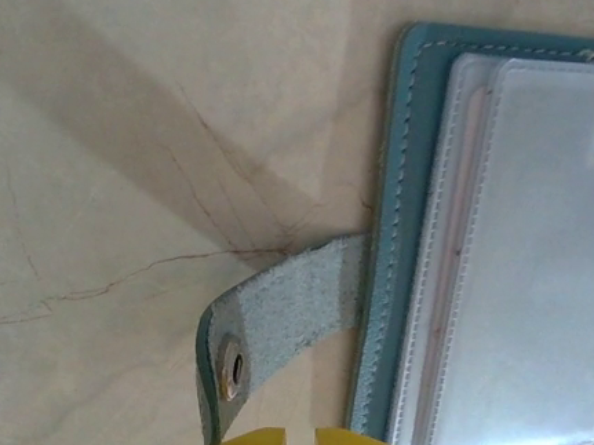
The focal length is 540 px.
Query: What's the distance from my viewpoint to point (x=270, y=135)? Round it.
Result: 10 centimeters
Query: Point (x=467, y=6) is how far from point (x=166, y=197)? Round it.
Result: 7 centimeters
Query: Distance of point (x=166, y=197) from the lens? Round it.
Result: 10 centimeters
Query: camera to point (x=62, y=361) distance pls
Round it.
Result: 11 centimeters
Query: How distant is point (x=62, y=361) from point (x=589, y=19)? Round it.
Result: 13 centimeters
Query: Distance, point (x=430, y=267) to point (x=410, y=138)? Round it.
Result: 3 centimeters
